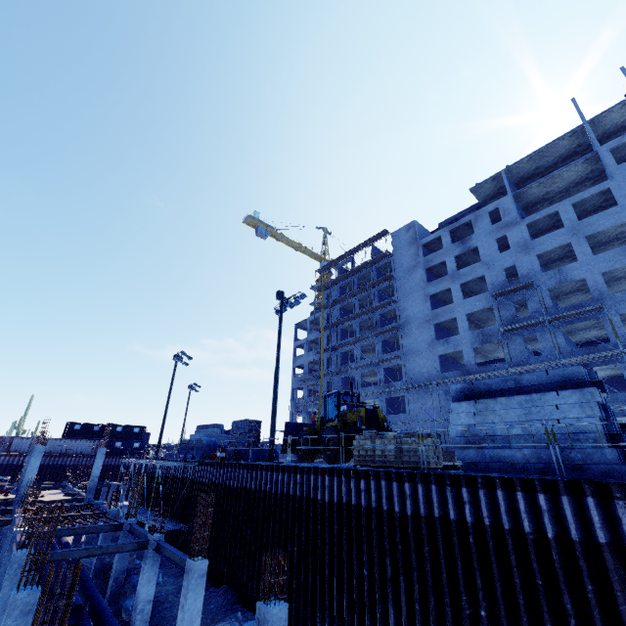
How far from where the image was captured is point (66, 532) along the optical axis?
16.8m

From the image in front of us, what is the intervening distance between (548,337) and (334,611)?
28.9 meters

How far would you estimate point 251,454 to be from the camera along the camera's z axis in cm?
2075

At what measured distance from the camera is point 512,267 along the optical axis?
115ft

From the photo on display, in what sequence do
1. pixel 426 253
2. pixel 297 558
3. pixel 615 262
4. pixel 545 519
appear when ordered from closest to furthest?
pixel 545 519 → pixel 297 558 → pixel 615 262 → pixel 426 253

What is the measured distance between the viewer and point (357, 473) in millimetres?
12594

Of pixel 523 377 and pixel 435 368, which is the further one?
pixel 435 368

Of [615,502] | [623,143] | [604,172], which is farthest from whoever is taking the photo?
[604,172]

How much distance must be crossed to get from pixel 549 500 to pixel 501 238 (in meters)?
35.6

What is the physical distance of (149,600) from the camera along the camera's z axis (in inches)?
558

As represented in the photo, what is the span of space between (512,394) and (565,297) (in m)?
30.4

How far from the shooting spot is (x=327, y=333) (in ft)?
176

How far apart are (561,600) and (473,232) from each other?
137 feet

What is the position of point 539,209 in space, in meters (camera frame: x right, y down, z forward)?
(27.42, -12.50, 37.91)

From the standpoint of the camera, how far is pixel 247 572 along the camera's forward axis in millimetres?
15773

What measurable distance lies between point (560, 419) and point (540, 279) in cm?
2805

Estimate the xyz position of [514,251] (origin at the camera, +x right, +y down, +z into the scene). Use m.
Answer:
(21.73, -6.61, 33.84)

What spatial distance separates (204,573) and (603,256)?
37.0 m

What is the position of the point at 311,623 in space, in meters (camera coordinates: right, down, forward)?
(-0.06, 12.01, 12.11)

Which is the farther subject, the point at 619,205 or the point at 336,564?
the point at 619,205

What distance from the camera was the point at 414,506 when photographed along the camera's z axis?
34.5 ft

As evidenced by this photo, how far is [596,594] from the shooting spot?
6.91m
